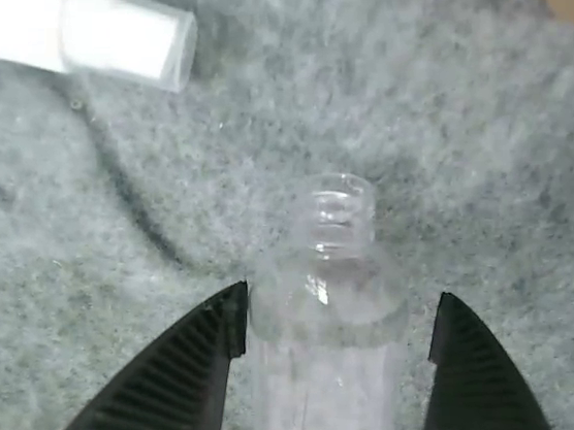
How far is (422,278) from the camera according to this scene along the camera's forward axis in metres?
0.139

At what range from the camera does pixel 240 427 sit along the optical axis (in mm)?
173

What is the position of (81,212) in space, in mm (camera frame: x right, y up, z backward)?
(-60, 1, -138)

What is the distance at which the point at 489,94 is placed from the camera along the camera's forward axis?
0.379ft

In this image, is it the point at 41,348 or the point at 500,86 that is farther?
the point at 41,348

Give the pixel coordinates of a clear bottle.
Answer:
(325, 242)

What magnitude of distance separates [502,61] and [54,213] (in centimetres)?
12.8

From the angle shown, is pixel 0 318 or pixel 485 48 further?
pixel 0 318

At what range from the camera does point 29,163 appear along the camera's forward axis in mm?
132

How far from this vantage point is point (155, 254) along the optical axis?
142mm

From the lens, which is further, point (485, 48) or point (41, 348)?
point (41, 348)

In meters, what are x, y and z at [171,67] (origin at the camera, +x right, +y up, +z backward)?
(-0.027, 0.035, -0.112)

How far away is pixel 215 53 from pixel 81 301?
0.091 m

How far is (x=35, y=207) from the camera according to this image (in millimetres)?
138

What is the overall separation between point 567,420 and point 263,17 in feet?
0.534

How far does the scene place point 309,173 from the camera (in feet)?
0.420

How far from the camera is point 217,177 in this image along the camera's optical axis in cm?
13.0
